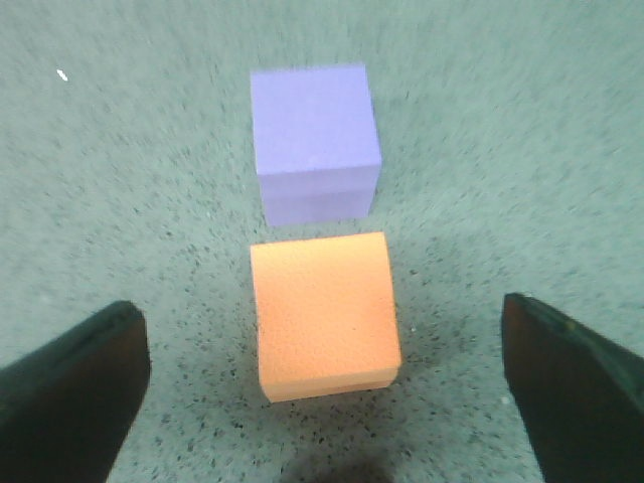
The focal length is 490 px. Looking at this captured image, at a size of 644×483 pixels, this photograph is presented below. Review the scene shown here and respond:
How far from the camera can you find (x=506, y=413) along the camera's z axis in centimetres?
24.5

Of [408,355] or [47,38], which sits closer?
[408,355]

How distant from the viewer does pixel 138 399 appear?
0.09m

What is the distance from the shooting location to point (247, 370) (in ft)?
0.82

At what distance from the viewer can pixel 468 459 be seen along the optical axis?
236mm

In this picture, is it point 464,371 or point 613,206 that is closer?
point 464,371

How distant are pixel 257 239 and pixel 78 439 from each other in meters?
0.21

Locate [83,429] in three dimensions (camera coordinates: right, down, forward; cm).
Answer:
(-3.7, 3.2, 7.6)

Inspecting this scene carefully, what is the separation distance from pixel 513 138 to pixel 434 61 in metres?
0.08

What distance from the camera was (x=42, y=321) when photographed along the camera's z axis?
0.26 meters

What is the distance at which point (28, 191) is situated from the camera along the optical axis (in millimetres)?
293

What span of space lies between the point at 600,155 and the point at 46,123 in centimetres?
34.7

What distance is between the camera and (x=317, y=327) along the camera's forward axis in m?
0.20

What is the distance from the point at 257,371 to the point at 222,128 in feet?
0.50

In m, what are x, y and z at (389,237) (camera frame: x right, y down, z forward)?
(0.039, 0.011, 0.284)

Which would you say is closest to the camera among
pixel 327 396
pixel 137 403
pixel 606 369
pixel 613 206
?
pixel 606 369

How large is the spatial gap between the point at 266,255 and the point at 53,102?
20.5 cm

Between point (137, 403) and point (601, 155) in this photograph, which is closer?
point (137, 403)

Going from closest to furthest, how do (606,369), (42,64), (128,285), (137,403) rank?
(606,369), (137,403), (128,285), (42,64)

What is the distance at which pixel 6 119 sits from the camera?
0.31 m

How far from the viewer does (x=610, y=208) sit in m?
0.29

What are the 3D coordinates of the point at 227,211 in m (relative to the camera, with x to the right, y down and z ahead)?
(-0.056, -0.004, 0.289)

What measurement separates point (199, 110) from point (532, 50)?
9.12 inches
